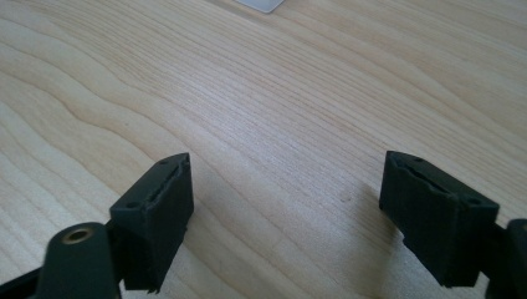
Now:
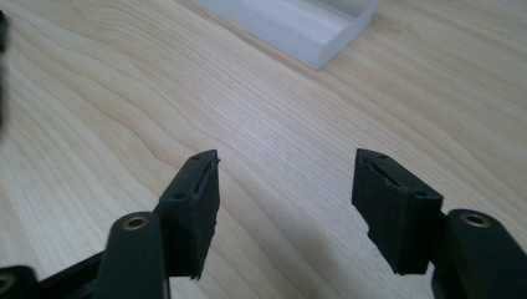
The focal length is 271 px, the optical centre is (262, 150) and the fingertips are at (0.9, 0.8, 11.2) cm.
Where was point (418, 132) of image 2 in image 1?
[383, 67]
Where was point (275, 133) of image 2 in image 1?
[227, 84]
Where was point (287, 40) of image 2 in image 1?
out of view
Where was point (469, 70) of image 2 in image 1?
[432, 3]
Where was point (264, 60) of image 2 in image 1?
[207, 8]
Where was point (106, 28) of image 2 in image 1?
out of view
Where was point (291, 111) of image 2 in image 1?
[240, 57]
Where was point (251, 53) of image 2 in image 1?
[192, 2]
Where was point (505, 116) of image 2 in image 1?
[473, 44]
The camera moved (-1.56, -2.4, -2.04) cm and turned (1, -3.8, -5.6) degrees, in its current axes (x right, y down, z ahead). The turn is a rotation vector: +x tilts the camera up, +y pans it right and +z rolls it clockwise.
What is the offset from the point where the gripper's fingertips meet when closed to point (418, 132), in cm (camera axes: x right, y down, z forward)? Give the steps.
Match in image 1: (383, 67)
Lens distortion: small
With the camera's turn undone = (383, 67) rotated by (-1, 3.8, 5.6) degrees = (412, 83)
Shift in y = 83 - 132 = -49 px
Pixels from centre = 83 - 150 = -67 px
Depth = (focal length × move down - pixels from centre × move ahead) / shift = (271 × (-2.4) - (-67) × (-2.04)) / (-49) = (-650.4 - 136.68) / (-49) = -787.08 / (-49) = 16.1 cm
Right of the camera = (x - centre x) × depth / focal length = (418 - 262) × 16.1 / 271 = 9.3 cm
Down from the camera = (y - centre y) × depth / focal length = (132 - 150) × 16.1 / 271 = -1.1 cm
From the fingertips = (right, down, depth) - fingertips = (9.3, -1.1, 16.1) - (0.9, 0.8, 11.2) = (8.4, -1.9, 4.9) cm
Between the fingers? no
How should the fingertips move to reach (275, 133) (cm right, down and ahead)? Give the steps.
Match in image 1: (227, 84)
Lens distortion: small
With the camera's turn undone = (227, 84) rotated by (-1, 3.8, 5.6) degrees = (252, 87)
Shift in y = 87 - 133 = -46 px
Pixels from centre = 87 - 150 = -63 px
Depth = (focal length × move down - pixels from centre × move ahead) / shift = (271 × (-2.4) - (-63) × (-2.04)) / (-46) = (-650.4 - 128.52) / (-46) = -778.92 / (-46) = 16.9 cm
Right of the camera = (x - centre x) × depth / focal length = (275 - 262) × 16.9 / 271 = 0.8 cm
Down from the camera = (y - centre y) × depth / focal length = (133 - 150) × 16.9 / 271 = -1.1 cm
From the fingertips = (right, down, depth) - fingertips = (0.8, -1.1, 16.9) - (0.9, 0.8, 11.2) = (-0.1, -1.9, 5.7) cm
Between the fingers? no
